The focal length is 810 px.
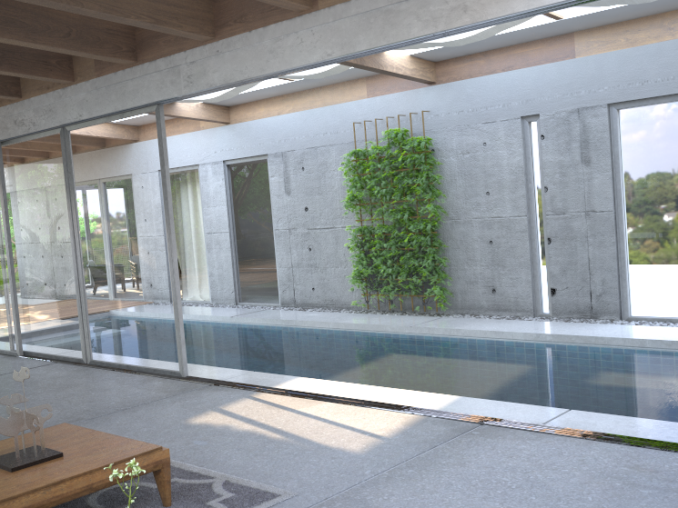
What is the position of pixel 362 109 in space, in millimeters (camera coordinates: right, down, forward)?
(337, -2066, 11522)

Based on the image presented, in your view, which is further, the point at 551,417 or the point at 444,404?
the point at 444,404

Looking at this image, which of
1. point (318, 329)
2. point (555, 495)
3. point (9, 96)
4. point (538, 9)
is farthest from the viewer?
point (318, 329)

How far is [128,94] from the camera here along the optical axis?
7994mm

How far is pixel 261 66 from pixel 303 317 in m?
5.54

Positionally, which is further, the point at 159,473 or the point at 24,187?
the point at 24,187

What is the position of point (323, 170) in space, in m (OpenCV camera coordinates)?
(-0.23, -1.26, 12.14)

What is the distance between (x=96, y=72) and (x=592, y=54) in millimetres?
5526

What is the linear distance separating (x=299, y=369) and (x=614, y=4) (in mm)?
4815

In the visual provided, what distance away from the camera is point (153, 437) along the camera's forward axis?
5.97m

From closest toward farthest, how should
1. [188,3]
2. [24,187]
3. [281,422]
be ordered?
[281,422]
[188,3]
[24,187]

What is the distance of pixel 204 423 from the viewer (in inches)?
246

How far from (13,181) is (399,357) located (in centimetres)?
535

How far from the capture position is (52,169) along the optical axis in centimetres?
939

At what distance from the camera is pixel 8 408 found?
4561mm

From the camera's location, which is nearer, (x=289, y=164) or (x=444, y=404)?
(x=444, y=404)

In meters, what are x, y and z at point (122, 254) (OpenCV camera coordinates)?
(-2.32, 0.01, 8.61)

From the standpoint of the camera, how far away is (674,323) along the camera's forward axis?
8929 millimetres

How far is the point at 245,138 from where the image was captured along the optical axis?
43.4 feet

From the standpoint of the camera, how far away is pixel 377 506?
14.1ft

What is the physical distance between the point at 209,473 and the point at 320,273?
24.5 feet

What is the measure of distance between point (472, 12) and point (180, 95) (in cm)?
321

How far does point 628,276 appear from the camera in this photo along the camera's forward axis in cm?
927
